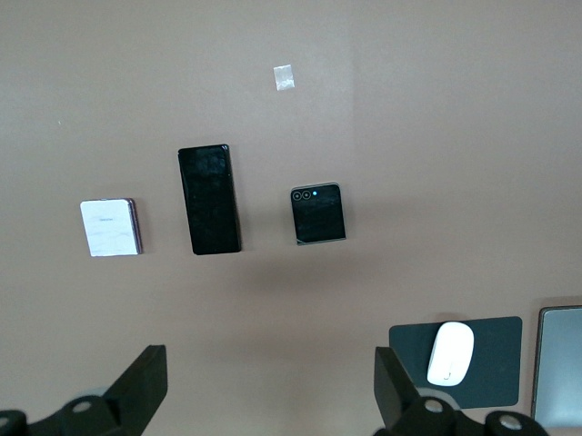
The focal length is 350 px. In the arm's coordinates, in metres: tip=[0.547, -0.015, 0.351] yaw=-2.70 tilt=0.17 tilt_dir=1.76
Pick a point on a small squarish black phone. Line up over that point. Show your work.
Small squarish black phone: at (316, 203)
Spot straight below the gripper: (296, 204)
Error right in the image ≈ 0.027 m
Error up in the image ≈ 0.001 m
Image right, in the arm's axes = (cos(yaw), sin(yaw)) = (cos(-2.70), sin(-2.70)) = (-0.904, -0.427)
Image up, in the arm's axes = (-sin(yaw), cos(yaw)) = (0.427, -0.904)
Move = error right × image right + error up × image up = 0.027 × (-0.904, -0.427) + 0.001 × (0.427, -0.904) = (-0.024, -0.012) m
New position = tip + move = (0.547, -0.015) + (-0.024, -0.012) = (0.523, -0.027) m
Length of the move = √((-0.024)² + (-0.012)²) = 0.027 m
Lined up to begin with (within 0.02 m)? 0.027 ≥ 0.02, so no
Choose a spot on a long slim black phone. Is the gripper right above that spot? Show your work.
Long slim black phone: at (205, 165)
Spot straight below the gripper: (296, 204)
Error right in the image ≈ -0.128 m
Error up in the image ≈ 0.057 m
Image right, in the arm's axes = (cos(yaw), sin(yaw)) = (cos(-2.70), sin(-2.70)) = (-0.904, -0.427)
Image up, in the arm's axes = (-sin(yaw), cos(yaw)) = (0.427, -0.904)
Move = error right × image right + error up × image up = -0.128 × (-0.904, -0.427) + 0.057 × (0.427, -0.904) = (0.140, 0.003) m
New position = tip + move = (0.547, -0.015) + (0.140, 0.003) = (0.687, -0.012) m
Length of the move = √(0.140² + 0.003²) = 0.140 m
Lined up (within 0.02 m)? 0.140 ≥ 0.02, so no
